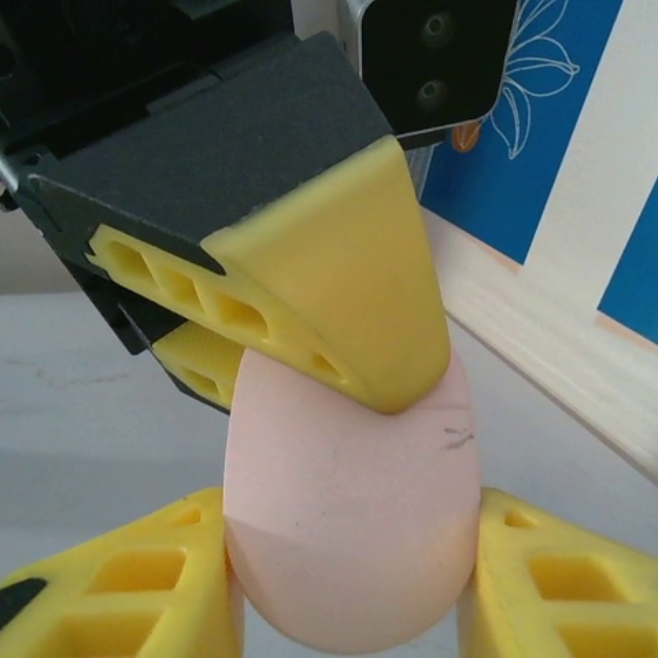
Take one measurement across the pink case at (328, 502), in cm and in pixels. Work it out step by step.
True span: about 3.8 cm
Opposite edges: (223, 500), (478, 505)
Span in the image = sqrt((478 - 223)^2 + (505 - 500)^2) = 255 px
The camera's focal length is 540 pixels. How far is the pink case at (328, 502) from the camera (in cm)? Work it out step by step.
Distance from the camera = focal length * true span / span in the image = 540 * 3.8 / 255 = 8.0 cm
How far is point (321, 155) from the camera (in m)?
0.073
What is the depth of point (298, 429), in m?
0.082
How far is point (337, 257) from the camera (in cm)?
7.1
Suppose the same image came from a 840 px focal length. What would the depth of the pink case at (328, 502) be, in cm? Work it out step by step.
Distance from the camera = focal length * true span / span in the image = 840 * 3.8 / 255 = 12.5 cm
